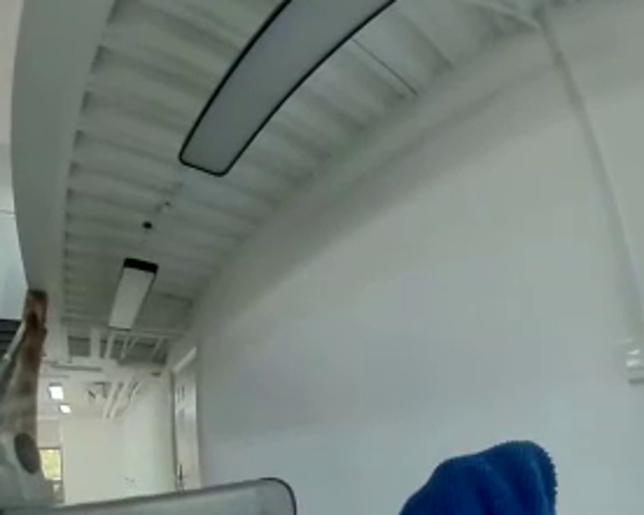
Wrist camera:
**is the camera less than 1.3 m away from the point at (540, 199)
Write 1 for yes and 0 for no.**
1

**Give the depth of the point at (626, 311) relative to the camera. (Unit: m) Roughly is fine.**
Approx. 0.6 m

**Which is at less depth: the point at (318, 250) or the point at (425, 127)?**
The point at (425, 127)

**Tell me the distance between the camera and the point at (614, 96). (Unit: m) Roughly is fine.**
Approx. 0.8 m

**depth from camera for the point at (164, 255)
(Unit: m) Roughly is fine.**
Approx. 2.8 m

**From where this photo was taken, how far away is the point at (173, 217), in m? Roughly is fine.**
Approx. 2.4 m

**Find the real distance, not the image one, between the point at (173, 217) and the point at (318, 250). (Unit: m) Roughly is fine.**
Approx. 1.2 m

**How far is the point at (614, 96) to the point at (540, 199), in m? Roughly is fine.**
Approx. 0.4 m

